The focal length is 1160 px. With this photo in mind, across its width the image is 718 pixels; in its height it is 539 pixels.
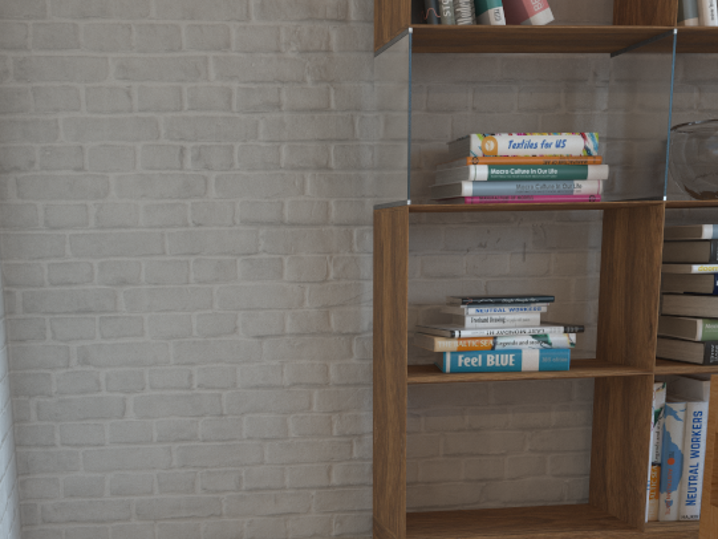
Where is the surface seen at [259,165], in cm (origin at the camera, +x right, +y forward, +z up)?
(-27, 327, 27)

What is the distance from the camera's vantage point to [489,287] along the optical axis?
3416mm

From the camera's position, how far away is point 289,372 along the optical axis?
10.8 feet

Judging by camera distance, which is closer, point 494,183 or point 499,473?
point 494,183

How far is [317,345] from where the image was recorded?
331cm

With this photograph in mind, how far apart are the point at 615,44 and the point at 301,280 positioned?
3.30 feet

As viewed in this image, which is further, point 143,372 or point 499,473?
point 499,473

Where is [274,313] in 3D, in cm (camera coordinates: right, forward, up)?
(-24, 328, -12)

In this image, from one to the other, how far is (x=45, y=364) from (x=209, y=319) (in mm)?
466

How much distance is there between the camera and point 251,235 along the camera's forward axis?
10.7 feet

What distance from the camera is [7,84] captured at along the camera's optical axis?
10.3ft

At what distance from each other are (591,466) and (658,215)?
773 millimetres

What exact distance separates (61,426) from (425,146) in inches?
49.8

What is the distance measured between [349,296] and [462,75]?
66 centimetres

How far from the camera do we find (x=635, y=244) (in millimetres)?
3202

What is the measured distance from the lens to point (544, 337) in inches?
122

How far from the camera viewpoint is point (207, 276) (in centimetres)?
324

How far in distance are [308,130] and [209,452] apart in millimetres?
914

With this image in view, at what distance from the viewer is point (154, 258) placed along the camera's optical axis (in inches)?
127

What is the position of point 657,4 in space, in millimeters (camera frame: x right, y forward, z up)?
(727, 3144, 625)

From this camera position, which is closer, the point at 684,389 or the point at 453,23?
the point at 453,23
